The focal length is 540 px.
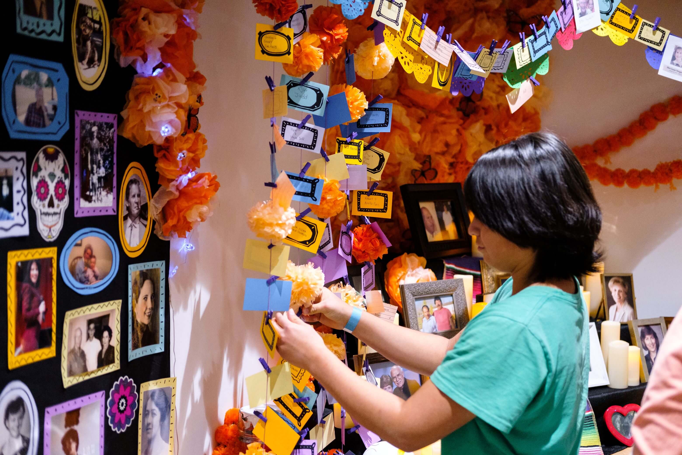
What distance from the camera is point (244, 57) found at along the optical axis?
1.45 meters

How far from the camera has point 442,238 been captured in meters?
2.06

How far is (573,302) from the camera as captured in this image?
2.96 feet

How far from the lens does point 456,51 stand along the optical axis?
1.52 meters

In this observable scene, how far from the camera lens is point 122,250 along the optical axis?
109cm

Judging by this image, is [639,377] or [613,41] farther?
[639,377]

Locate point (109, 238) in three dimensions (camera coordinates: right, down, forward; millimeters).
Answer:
(-454, 21, 1062)

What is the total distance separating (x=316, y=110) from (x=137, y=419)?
2.62 ft

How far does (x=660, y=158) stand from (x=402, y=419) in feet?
7.02

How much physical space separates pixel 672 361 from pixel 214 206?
93cm

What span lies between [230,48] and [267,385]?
2.77 ft

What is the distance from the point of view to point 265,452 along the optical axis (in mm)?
1370

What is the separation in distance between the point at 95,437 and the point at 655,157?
2444 millimetres

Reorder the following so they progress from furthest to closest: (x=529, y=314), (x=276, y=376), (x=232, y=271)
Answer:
(x=232, y=271) > (x=276, y=376) > (x=529, y=314)

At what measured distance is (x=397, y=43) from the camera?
4.75ft

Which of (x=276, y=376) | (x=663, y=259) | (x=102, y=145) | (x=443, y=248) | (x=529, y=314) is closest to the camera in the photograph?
(x=529, y=314)

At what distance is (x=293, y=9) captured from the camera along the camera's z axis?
1.20 metres

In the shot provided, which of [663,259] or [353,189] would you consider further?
[663,259]

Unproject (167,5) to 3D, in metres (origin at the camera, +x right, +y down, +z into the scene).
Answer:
(-0.33, -0.42, 1.03)

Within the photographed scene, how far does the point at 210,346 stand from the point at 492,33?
65.3 inches

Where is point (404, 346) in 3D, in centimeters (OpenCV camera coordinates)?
(14, 27, 122)

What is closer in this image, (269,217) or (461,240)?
(269,217)

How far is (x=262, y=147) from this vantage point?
154 centimetres
